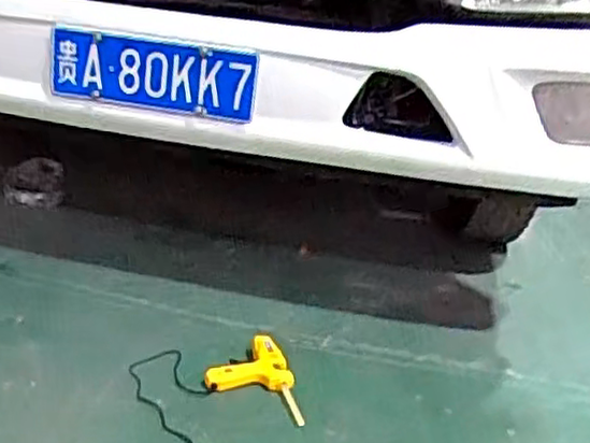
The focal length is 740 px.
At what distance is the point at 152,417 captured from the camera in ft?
3.917

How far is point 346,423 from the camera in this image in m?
1.257

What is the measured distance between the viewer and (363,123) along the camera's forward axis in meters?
1.472

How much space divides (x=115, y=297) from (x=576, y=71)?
3.366 ft

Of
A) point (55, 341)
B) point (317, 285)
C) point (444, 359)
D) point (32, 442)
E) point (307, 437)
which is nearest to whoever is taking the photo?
point (32, 442)

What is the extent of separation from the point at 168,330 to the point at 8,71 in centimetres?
70.0

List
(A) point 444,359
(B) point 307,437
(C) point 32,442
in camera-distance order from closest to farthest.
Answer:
(C) point 32,442 < (B) point 307,437 < (A) point 444,359

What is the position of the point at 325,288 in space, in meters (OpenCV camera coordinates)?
(0.077, 0.175, 1.932)

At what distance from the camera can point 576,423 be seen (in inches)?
55.45

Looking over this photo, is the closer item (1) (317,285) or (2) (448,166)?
(2) (448,166)

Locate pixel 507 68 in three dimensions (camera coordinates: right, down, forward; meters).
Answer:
(0.374, -0.270, 1.375)

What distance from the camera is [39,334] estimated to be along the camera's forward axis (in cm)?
140.5

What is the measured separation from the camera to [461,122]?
1.430 meters

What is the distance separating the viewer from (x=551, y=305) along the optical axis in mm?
2018

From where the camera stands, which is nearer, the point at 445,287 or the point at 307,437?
the point at 307,437

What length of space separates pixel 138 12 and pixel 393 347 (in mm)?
861

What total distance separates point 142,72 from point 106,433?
2.372 feet

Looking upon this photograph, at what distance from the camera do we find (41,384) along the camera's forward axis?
1.261 meters

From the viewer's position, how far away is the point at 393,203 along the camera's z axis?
2354mm

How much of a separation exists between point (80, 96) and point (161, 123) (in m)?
0.192

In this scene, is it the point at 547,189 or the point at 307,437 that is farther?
the point at 547,189

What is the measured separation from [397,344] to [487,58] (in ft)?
2.010

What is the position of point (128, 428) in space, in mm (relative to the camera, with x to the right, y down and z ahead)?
(-267, 333, 1156)
